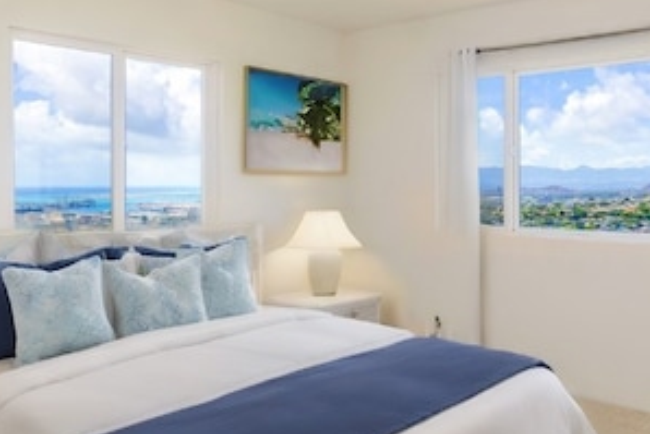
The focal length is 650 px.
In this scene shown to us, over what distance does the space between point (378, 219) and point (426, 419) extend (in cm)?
282

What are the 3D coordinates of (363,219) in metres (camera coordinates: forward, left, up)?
(5.03, -0.32, -0.01)

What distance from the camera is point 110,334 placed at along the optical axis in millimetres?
3028

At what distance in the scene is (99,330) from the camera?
9.78 feet

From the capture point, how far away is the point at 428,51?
4.53 metres

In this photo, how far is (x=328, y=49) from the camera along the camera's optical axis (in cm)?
499

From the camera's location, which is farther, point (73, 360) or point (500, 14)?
point (500, 14)

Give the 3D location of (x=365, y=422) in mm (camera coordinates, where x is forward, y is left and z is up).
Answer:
(2114, -142, -651)

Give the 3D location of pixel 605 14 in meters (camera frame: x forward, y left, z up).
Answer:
(3.66, -1.70, 1.22)

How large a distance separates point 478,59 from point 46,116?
2653 millimetres

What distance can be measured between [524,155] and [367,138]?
4.14 feet

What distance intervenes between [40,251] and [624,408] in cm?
333

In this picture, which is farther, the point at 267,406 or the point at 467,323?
the point at 467,323

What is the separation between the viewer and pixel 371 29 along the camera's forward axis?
4.87 meters

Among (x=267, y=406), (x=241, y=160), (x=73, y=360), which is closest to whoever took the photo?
(x=267, y=406)

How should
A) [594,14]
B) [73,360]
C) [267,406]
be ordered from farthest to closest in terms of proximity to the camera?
[594,14] > [73,360] > [267,406]

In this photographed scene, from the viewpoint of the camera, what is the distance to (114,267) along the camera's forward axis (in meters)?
3.24

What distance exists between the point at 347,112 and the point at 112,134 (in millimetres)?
1843

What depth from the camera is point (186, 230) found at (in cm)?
402

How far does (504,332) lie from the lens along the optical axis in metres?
4.27

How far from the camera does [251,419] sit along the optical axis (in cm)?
211

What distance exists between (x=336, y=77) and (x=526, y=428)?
10.9 ft

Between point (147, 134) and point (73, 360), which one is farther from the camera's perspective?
point (147, 134)
